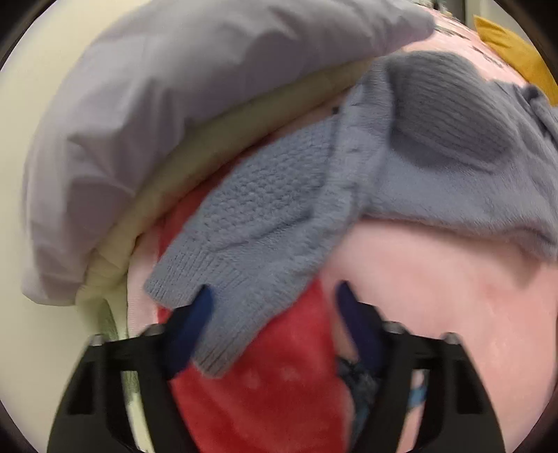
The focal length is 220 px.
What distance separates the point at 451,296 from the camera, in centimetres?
approximately 8.9 cm

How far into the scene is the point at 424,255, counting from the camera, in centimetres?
approximately 10.2 cm

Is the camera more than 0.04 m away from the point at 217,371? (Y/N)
Y

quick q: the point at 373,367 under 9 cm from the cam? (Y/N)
Y

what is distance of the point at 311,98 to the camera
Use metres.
approximately 0.151 m

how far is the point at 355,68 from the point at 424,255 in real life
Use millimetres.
approximately 187 mm

